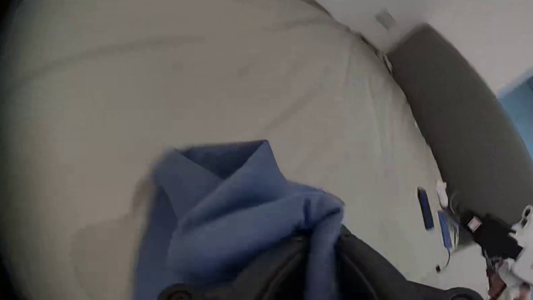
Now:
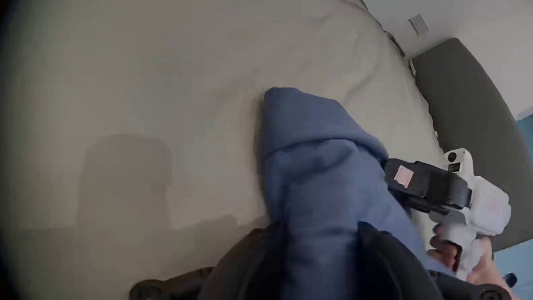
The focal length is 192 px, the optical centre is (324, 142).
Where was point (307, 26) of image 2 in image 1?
[209, 86]
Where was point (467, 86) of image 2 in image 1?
[442, 73]
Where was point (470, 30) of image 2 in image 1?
[442, 14]
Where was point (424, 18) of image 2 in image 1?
[390, 11]
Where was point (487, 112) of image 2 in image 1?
[465, 96]
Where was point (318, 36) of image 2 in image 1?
[220, 90]
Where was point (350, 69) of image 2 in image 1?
[255, 109]
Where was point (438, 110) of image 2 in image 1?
[416, 103]
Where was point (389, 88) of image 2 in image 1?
[321, 104]
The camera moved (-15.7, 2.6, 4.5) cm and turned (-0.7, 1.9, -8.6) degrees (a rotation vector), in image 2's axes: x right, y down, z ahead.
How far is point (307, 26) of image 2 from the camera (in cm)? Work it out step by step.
Same point in image 1: (209, 86)
Lens distortion: too large to triangulate
Depth ≈ 21.6 cm
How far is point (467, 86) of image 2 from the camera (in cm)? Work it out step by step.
Same point in image 1: (442, 73)
Lens distortion: too large to triangulate
Depth ≈ 99.3 cm
